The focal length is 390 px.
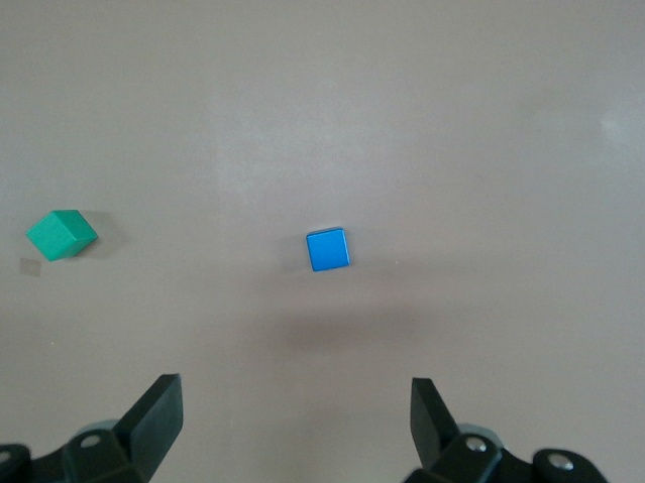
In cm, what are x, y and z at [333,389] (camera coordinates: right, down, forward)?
(1.7, 22.4, 58.6)

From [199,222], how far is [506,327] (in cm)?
47.5

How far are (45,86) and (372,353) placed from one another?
23.35 inches

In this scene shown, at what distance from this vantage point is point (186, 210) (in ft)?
1.82

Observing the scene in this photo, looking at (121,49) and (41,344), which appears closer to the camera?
(121,49)

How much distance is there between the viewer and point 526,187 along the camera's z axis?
0.55m

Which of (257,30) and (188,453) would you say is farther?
(188,453)

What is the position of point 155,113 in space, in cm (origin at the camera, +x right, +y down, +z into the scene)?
(-23.0, -17.7, 53.8)

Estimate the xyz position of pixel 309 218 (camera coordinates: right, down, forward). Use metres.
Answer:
(-0.019, -0.033, 0.556)

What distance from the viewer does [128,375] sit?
582 millimetres

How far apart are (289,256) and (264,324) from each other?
107 millimetres

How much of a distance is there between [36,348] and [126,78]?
1.363 feet

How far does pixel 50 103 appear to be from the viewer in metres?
0.54

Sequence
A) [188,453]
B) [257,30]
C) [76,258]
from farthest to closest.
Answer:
[188,453], [76,258], [257,30]

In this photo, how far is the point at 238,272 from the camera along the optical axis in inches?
22.22

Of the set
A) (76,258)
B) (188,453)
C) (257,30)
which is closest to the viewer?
(257,30)

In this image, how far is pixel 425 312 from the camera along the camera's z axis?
0.57 meters

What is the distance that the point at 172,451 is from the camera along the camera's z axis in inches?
23.47

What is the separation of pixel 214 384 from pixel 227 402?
3.5 cm

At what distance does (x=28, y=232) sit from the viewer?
0.51 meters

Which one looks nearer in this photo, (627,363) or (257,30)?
(257,30)

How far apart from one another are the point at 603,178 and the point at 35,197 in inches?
31.79

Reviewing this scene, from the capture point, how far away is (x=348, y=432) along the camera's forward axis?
1.948ft
